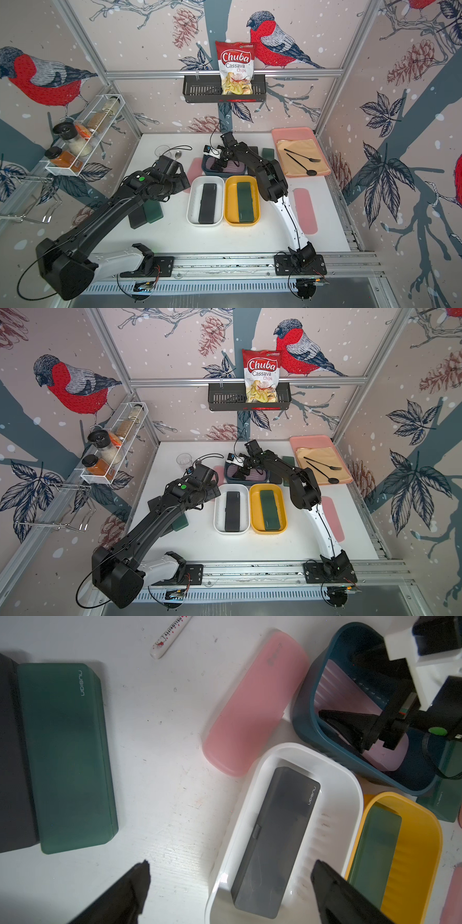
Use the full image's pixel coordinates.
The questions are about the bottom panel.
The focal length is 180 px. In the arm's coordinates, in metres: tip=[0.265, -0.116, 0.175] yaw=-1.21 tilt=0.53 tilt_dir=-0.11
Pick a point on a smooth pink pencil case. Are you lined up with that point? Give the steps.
Smooth pink pencil case: at (255, 702)
Spot straight below the gripper: (202, 807)
Gap right in the picture ≈ 0.075 m
Gap up in the picture ≈ 0.140 m
Picture right, in the arm's axes = (cos(yaw), sin(yaw)) = (cos(-1.21), sin(-1.21)) = (0.353, -0.936)
Picture up, in the arm's axes = (-sin(yaw), cos(yaw)) = (0.936, 0.353)
Move = gap right × picture right + gap up × picture up = 0.075 × (0.353, -0.936) + 0.140 × (0.936, 0.353) = (0.158, -0.021) m
Goal = tip + move = (0.265, -0.116) + (0.158, -0.021) = (0.423, -0.137) m
Distance to move = √(0.158² + (-0.021)²) = 0.159 m
Lined up (within 0.02 m)? 0.159 ≥ 0.02, so no
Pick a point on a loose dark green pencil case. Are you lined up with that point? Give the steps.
Loose dark green pencil case: at (67, 757)
Spot straight below the gripper: (202, 807)
Gap right in the picture ≈ -0.151 m
Gap up in the picture ≈ 0.064 m
Picture right, in the arm's axes = (cos(yaw), sin(yaw)) = (cos(-1.21), sin(-1.21)) = (0.353, -0.936)
Picture up, in the arm's axes = (-sin(yaw), cos(yaw)) = (0.936, 0.353)
Move = gap right × picture right + gap up × picture up = -0.151 × (0.353, -0.936) + 0.064 × (0.936, 0.353) = (0.007, 0.164) m
Goal = tip + move = (0.265, -0.116) + (0.007, 0.164) = (0.272, 0.048) m
Distance to move = √(0.007² + 0.164²) = 0.164 m
Lined up (within 0.02 m)? 0.164 ≥ 0.02, so no
